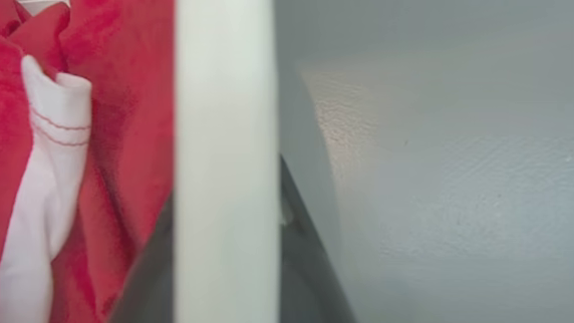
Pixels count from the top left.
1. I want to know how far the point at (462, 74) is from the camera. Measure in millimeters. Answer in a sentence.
It's 188 millimeters away.
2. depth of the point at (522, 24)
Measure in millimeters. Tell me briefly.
187 millimeters from the camera.
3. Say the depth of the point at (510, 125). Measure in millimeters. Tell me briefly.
Somewhere near 184 millimeters.
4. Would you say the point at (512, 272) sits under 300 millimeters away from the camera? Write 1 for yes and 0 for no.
1
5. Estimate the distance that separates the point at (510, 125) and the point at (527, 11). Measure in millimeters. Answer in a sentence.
I'd say 44 millimeters.
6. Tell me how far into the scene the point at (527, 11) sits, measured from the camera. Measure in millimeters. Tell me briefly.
Roughly 188 millimeters from the viewpoint.
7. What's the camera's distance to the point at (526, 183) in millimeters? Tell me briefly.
About 180 millimeters.
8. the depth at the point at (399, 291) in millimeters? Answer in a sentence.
It's roughly 182 millimeters from the lens.
